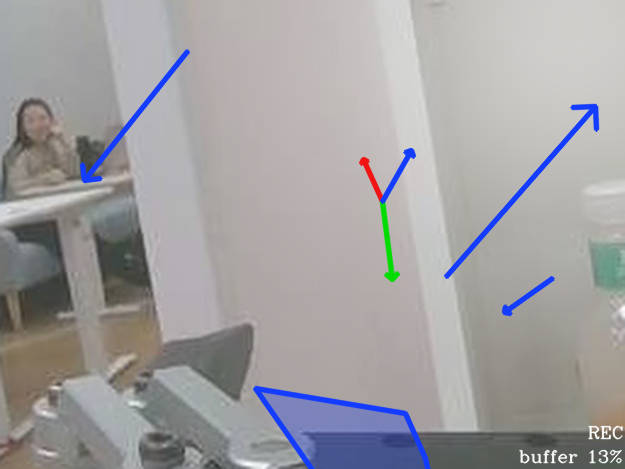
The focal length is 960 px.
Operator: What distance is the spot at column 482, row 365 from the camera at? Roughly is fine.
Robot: approximately 65 cm
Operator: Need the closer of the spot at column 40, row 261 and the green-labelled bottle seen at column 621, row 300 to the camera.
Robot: the green-labelled bottle seen at column 621, row 300
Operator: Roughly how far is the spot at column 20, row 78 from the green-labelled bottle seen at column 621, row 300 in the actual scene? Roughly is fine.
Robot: approximately 606 cm
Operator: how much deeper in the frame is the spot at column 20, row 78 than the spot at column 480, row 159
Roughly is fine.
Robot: approximately 541 cm
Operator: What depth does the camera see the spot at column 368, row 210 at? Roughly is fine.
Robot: approximately 77 cm
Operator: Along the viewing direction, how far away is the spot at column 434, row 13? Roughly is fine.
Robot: approximately 68 cm
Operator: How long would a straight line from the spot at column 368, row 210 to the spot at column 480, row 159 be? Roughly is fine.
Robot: approximately 10 cm
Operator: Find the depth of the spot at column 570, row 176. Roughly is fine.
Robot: approximately 73 cm
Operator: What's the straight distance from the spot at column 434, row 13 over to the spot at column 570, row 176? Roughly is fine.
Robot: approximately 17 cm
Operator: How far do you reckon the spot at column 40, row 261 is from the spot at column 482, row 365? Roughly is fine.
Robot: approximately 484 cm
